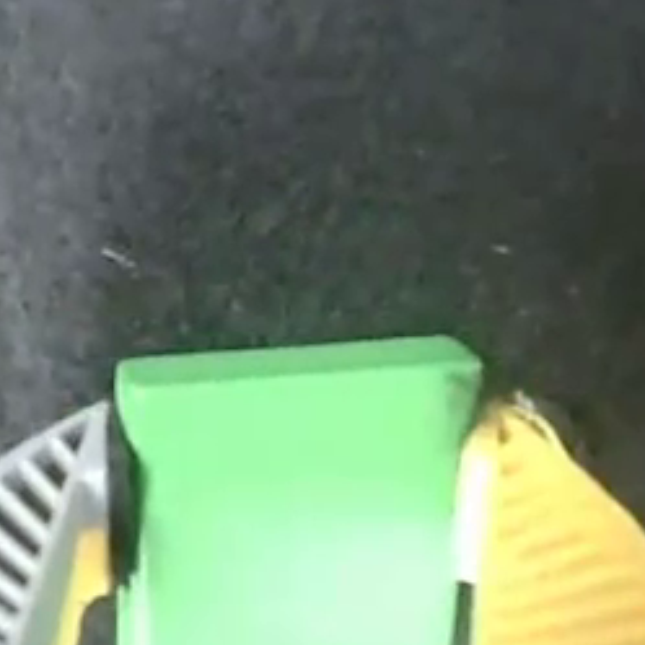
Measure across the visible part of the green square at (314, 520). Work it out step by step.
Physical span ≈ 3.5 cm
Edge pixels: (125, 532), (453, 512)
Span in pixels = √((453 − 125)² + (532 − 512)²) = 329 px
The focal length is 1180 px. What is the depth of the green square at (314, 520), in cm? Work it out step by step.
Distance = focal length × physical span / span in pixels = 1180 × 3.5 / 329 = 12.6 cm
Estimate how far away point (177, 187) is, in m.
0.133
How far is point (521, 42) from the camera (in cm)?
13.2
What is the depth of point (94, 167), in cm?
13.1
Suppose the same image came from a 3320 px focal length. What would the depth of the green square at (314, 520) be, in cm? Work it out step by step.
Distance = focal length × physical span / span in pixels = 3320 × 3.5 / 329 = 35.3 cm
